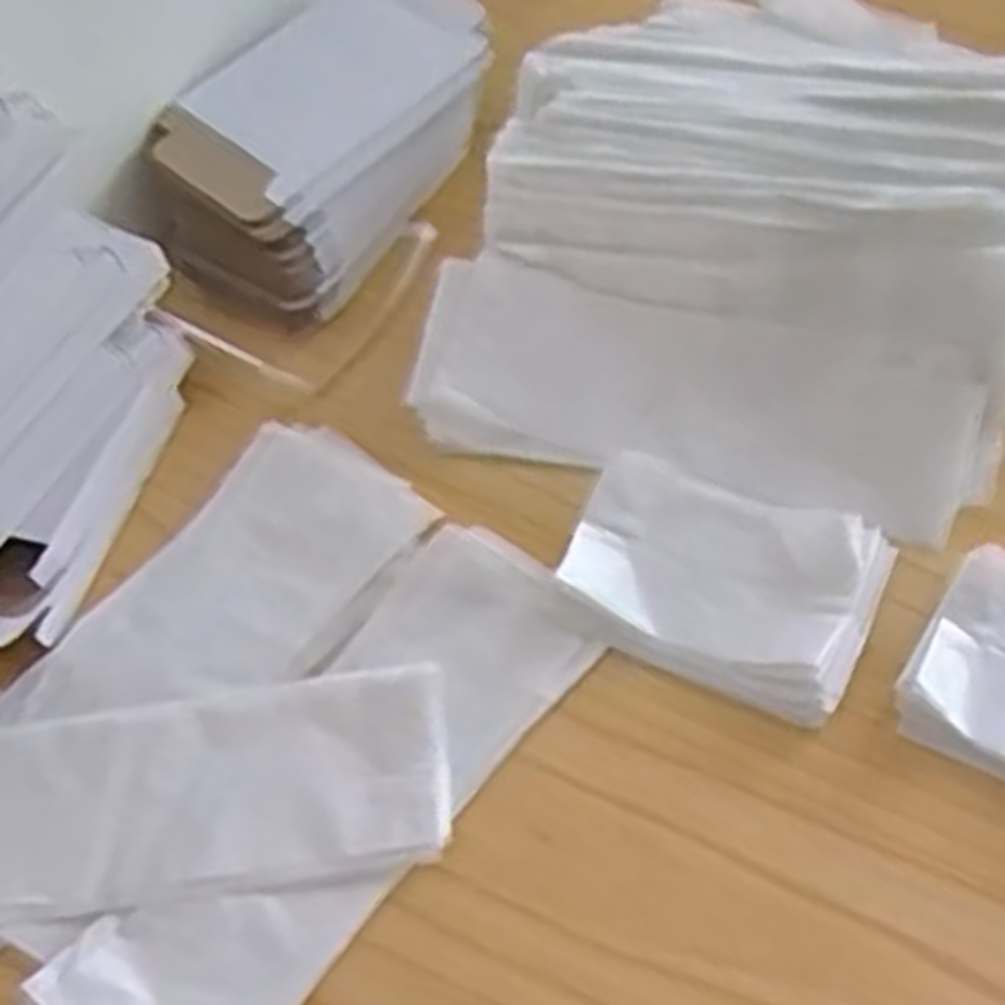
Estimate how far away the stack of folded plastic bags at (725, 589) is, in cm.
58.6
